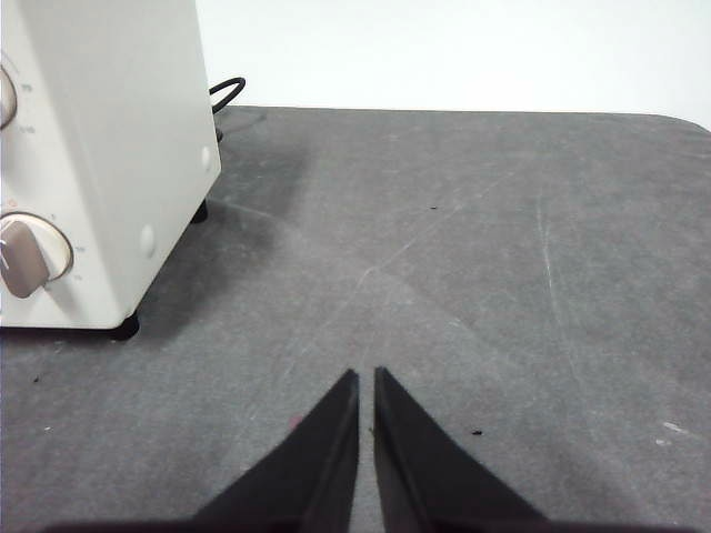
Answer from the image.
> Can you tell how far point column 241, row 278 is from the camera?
I'd estimate 0.353 m.
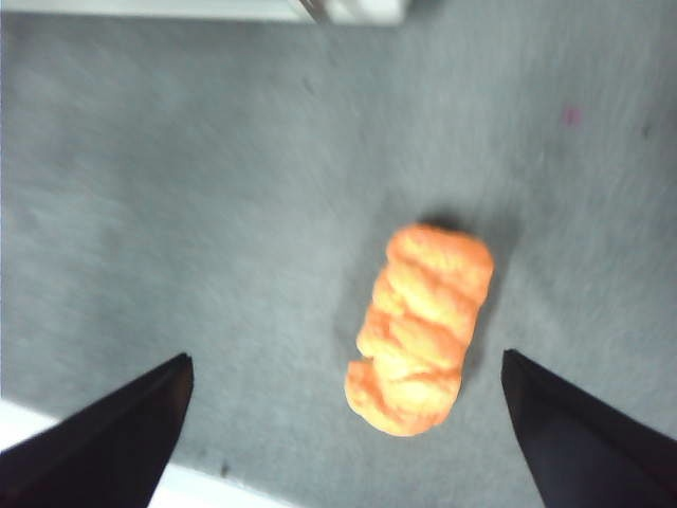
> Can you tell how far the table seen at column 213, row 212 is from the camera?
I'd estimate 0.318 m.
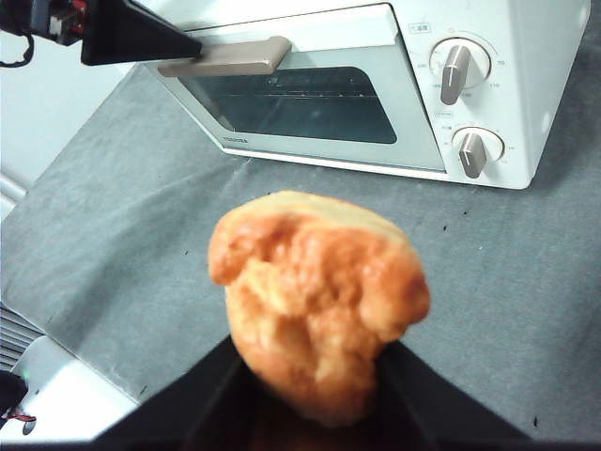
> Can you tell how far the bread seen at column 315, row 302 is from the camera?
I'd estimate 0.083 m.
